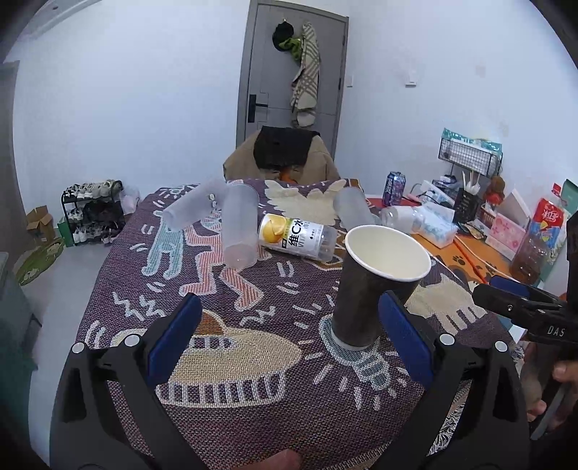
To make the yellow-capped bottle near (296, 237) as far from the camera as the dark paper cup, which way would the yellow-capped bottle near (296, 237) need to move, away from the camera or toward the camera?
toward the camera
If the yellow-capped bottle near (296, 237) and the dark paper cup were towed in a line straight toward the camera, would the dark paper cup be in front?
yes
